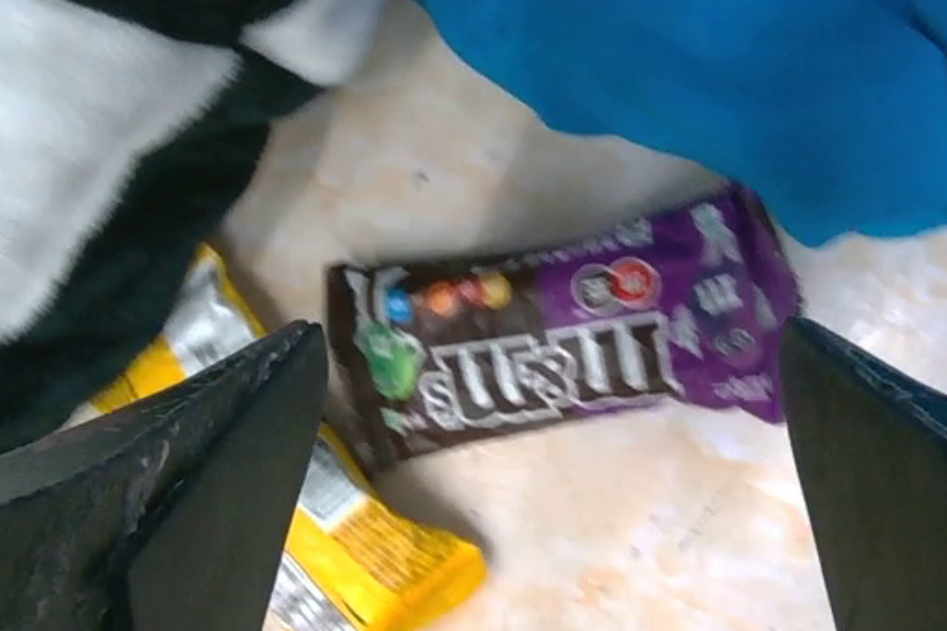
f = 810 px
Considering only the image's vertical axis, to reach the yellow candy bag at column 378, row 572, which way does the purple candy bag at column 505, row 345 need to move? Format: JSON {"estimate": "down"}
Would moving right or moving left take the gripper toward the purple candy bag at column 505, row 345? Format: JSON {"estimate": "left"}
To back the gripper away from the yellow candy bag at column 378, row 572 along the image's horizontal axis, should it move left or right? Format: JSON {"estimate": "right"}
